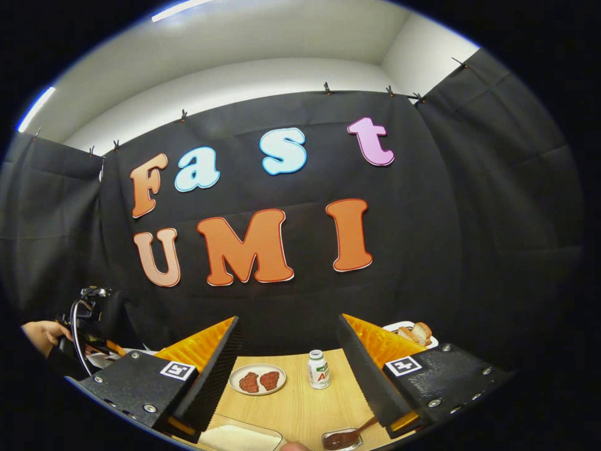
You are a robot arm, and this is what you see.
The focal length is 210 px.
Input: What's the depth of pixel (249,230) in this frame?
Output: 75.8cm
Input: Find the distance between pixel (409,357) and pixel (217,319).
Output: 91.6cm
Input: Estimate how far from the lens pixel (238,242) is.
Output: 75.6cm
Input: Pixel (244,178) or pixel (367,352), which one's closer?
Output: pixel (367,352)
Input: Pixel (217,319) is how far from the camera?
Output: 76.2cm
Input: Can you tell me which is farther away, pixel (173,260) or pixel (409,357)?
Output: pixel (173,260)
